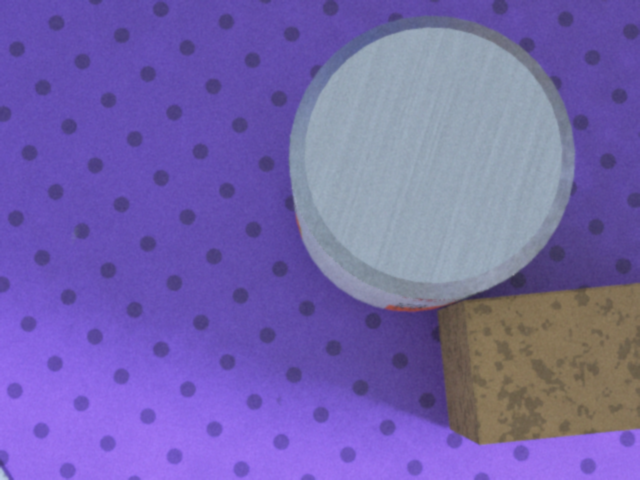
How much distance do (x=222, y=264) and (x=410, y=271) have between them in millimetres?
123

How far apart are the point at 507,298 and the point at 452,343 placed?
0.167 feet

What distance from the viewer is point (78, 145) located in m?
0.507

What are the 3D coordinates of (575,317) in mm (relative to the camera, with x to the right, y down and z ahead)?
(68, 21, 410)

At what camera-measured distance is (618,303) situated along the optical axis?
16.17 inches

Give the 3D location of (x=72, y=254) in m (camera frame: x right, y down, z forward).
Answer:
(-0.081, 0.005, 0.504)

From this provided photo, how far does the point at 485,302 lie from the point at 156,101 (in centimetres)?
15.1

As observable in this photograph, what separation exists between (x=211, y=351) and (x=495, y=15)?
0.145 meters

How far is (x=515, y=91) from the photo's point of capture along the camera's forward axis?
39.7 cm

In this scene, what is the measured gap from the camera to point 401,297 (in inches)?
15.95

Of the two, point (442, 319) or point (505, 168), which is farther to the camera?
point (442, 319)

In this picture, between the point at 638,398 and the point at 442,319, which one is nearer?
the point at 638,398

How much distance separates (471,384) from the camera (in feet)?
1.358

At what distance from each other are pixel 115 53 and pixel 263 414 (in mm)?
128

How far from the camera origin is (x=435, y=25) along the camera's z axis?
399mm

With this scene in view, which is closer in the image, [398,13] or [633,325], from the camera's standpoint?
[633,325]

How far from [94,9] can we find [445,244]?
17.5cm

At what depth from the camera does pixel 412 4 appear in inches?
20.10

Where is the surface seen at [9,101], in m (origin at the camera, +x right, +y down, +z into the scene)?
(-0.102, -0.045, 0.508)

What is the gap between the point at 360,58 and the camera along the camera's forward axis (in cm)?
39.8

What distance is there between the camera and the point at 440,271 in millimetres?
394
